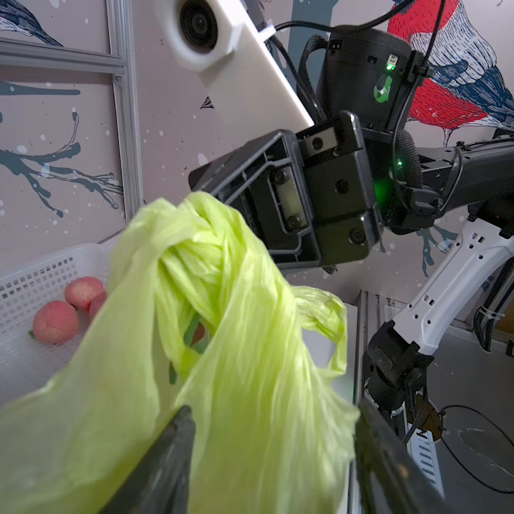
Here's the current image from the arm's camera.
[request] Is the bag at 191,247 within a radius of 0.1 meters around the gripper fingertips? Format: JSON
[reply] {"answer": true}
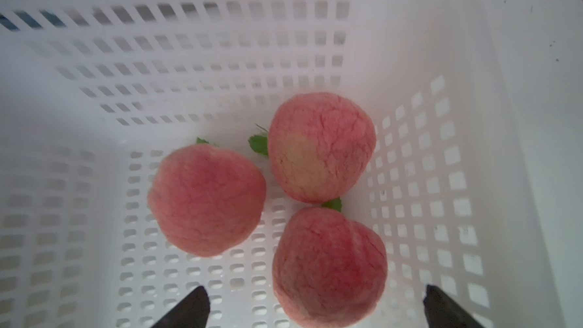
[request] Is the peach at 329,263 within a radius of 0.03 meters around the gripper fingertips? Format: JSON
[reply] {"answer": true}
